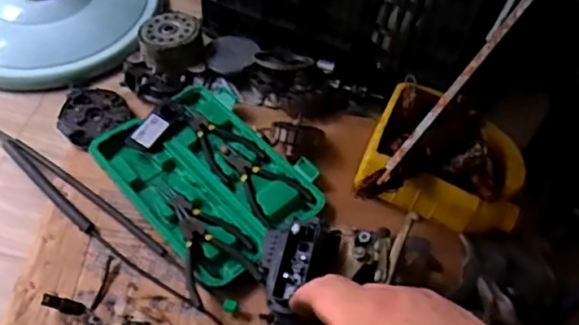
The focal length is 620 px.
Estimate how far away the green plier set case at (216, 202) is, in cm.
87.9
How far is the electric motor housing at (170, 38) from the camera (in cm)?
100.9
